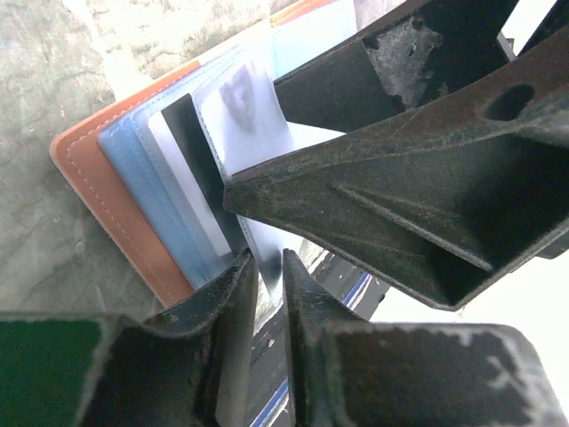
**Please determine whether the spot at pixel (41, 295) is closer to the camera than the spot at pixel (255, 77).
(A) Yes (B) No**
A

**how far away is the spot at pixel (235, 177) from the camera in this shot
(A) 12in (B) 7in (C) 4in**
C

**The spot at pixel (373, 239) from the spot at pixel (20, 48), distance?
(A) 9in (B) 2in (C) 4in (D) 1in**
C

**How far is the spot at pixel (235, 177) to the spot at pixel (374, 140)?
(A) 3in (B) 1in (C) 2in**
C

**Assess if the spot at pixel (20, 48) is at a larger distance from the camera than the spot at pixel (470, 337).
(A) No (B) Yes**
B

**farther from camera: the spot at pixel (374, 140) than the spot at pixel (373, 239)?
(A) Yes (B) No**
B

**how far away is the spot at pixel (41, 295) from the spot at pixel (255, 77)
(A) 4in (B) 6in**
A

